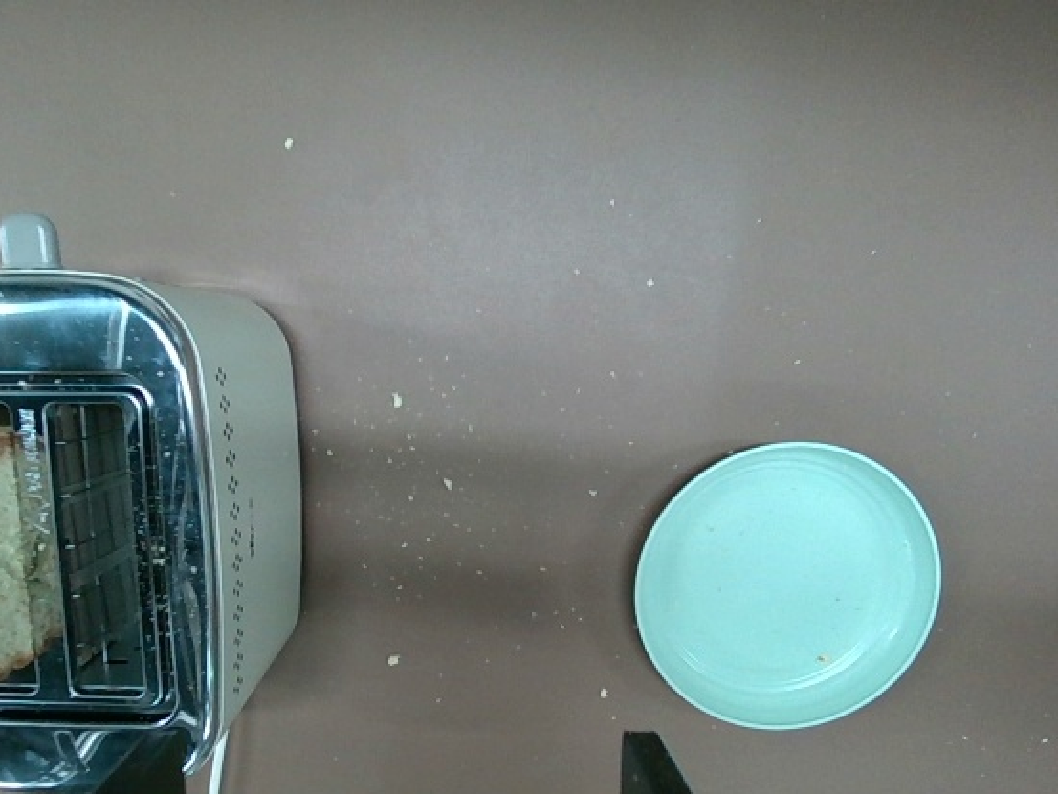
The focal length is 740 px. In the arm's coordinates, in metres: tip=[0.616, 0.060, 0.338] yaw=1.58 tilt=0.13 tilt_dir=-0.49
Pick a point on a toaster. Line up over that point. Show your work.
Toaster: pixel (245, 519)
Going straight down, the gripper lands at: (468, 457)
Offset right in the picture ≈ -0.109 m
Offset up in the picture ≈ -0.006 m
Picture right, in the arm's axes = (cos(yaw), sin(yaw)) = (cos(1.58), sin(1.58)) = (-0.009, 1.000)
Picture up, in the arm's axes = (-sin(yaw), cos(yaw)) = (-1.000, -0.009)
Move = offset right × picture right + offset up × picture up = -0.109 × (-0.009, 1.000) + (-0.006) × (-1.000, -0.009) = (0.007, -0.109) m
New position = tip + move = (0.616, 0.060) + (0.007, -0.109) = (0.623, -0.049) m
Length of the move = √(0.007² + (-0.109)²) = 0.109 m
Lined up before moving (within 0.02 m)? 0.109 ≥ 0.02, so no
